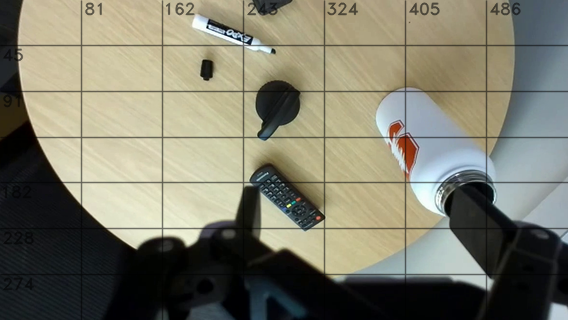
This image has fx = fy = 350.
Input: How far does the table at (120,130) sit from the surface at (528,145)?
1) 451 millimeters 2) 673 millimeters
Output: 2)
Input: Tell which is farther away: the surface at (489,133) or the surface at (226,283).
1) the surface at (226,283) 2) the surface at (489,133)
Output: 2)
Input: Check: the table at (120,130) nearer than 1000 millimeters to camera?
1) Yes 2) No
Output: 1)
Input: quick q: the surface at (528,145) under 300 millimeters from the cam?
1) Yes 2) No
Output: 2)
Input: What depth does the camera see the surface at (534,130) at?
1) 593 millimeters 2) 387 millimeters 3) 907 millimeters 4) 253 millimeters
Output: 1)
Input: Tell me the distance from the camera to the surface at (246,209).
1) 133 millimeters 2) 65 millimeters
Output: 1)
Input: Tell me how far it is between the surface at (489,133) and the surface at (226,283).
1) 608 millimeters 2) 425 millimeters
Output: 1)
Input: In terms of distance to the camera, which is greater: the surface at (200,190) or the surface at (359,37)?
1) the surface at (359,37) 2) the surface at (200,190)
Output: 2)
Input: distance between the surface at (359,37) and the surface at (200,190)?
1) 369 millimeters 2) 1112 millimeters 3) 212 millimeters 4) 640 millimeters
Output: 1)
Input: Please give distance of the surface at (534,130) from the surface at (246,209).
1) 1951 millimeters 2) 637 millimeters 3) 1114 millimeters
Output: 2)
